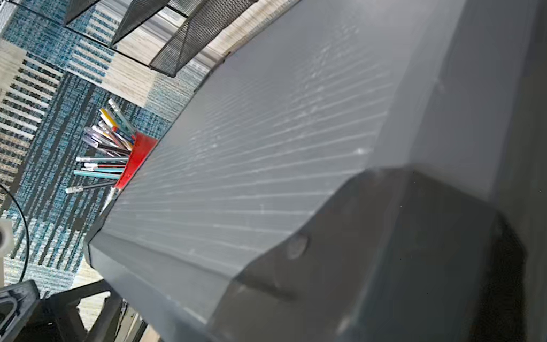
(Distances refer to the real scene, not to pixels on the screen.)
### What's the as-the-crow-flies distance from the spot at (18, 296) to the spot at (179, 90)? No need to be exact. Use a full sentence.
Measured in 3D, the distance from the spot at (18, 296) to the spot at (179, 90) is 24 inches.

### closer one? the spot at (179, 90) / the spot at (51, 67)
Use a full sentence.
Depth-wise, of the spot at (179, 90) and the spot at (51, 67), the nearer is the spot at (51, 67).

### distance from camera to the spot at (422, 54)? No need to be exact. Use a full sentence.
The camera is separated from the spot at (422, 54) by 4 inches.

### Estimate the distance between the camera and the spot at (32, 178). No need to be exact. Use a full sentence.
The spot at (32, 178) is at a depth of 26 inches.

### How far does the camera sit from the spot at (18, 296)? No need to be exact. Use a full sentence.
The z-distance from the camera to the spot at (18, 296) is 10 inches.

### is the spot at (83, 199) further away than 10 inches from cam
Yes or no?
yes

